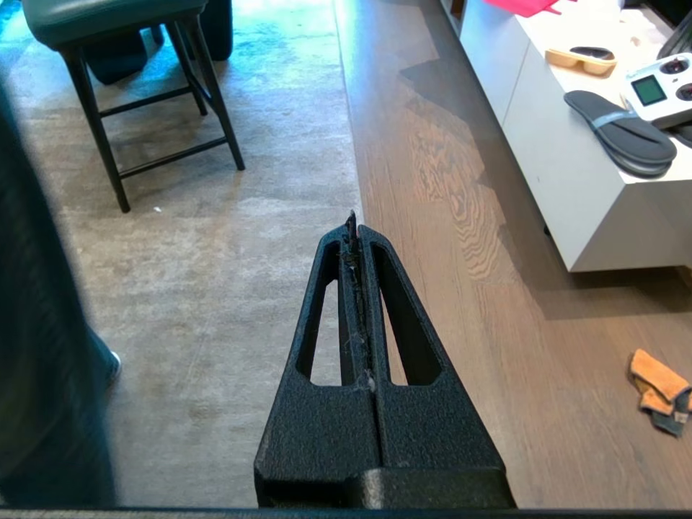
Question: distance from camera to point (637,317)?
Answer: around 1.24 m

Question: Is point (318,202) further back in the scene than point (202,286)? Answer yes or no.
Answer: yes

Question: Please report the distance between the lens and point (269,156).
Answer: around 1.62 m

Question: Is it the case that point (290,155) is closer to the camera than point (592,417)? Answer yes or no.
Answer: no

